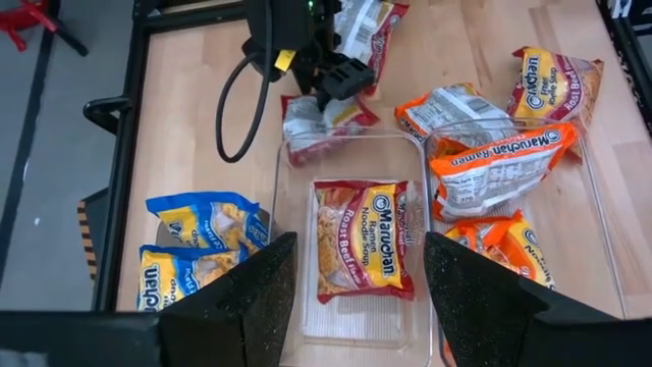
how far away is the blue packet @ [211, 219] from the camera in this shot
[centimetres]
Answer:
34.4 centimetres
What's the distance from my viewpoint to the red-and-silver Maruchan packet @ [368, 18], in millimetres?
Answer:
469 millimetres
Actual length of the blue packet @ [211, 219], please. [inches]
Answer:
4.6 inches
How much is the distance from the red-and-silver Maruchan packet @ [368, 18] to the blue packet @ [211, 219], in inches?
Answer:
13.8 inches
